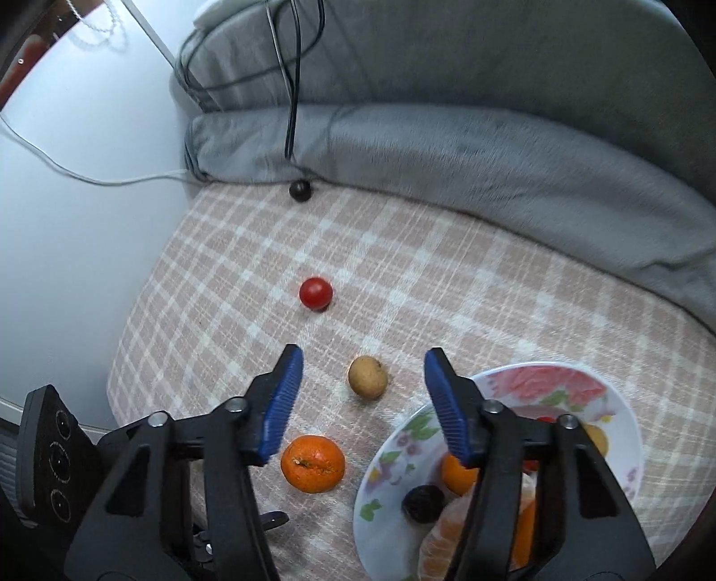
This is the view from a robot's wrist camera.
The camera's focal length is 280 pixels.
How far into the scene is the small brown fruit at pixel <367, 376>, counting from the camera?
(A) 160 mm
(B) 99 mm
A
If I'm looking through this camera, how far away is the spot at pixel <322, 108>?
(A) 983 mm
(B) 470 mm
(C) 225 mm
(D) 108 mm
C
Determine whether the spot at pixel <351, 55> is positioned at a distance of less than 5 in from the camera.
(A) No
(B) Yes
A
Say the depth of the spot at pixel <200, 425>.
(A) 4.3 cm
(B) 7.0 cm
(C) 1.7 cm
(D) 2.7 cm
B
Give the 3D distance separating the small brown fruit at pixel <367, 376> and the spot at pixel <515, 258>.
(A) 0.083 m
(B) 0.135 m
B
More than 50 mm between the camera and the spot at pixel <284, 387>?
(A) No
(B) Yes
B
